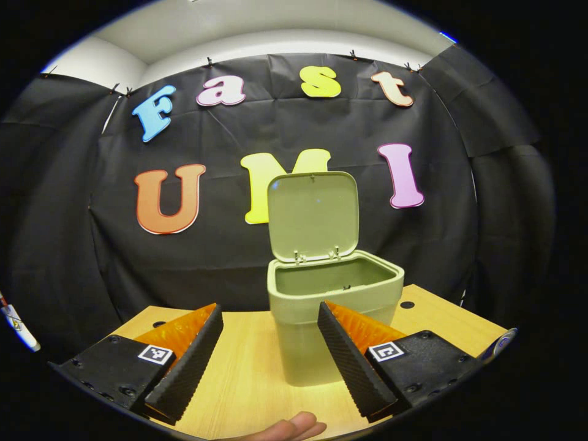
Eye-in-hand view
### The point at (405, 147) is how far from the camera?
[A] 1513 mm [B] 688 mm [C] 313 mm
B

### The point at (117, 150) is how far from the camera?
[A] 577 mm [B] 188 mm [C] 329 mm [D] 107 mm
A

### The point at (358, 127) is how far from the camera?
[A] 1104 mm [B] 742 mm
B

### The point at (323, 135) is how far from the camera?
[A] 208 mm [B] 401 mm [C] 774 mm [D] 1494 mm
C

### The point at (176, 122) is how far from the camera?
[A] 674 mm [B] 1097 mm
A

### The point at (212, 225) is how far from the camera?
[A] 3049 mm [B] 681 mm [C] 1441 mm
B

